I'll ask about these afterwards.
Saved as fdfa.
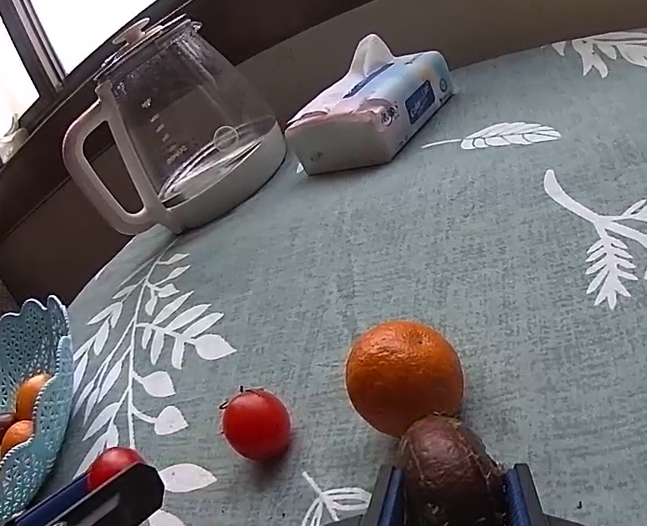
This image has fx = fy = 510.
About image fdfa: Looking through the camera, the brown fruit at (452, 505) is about 10 cm away.
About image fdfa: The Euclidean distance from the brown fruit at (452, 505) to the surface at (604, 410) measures 7 cm.
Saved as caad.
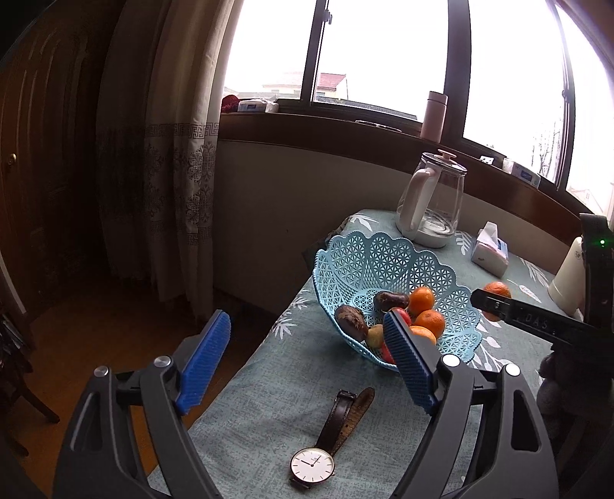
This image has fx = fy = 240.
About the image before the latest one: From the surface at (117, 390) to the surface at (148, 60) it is 30 cm.
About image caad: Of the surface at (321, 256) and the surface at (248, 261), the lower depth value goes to the surface at (321, 256).
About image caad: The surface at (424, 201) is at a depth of 43 cm.
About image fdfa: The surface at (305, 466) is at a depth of 18 cm.
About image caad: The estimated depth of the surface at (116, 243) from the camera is 106 cm.
